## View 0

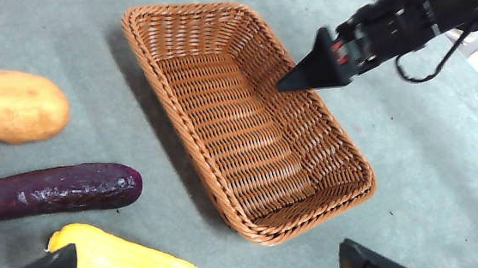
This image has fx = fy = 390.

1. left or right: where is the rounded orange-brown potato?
Left.
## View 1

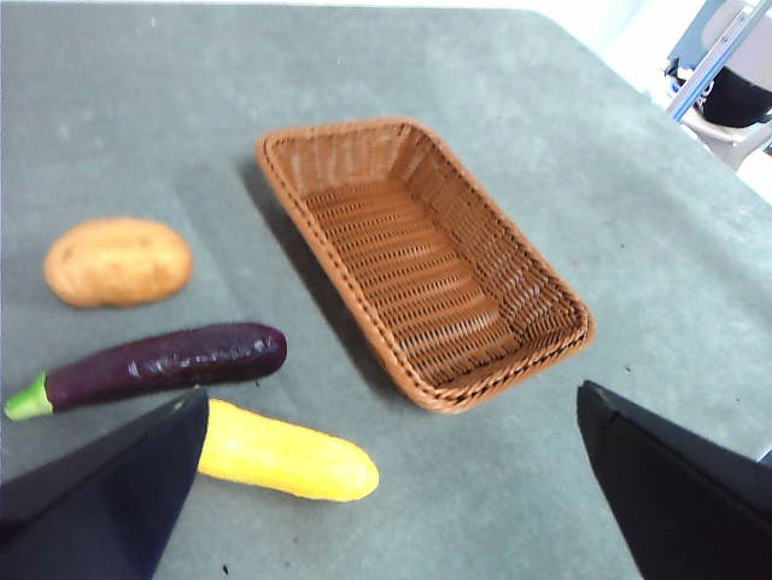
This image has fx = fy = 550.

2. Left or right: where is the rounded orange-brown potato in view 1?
Left.
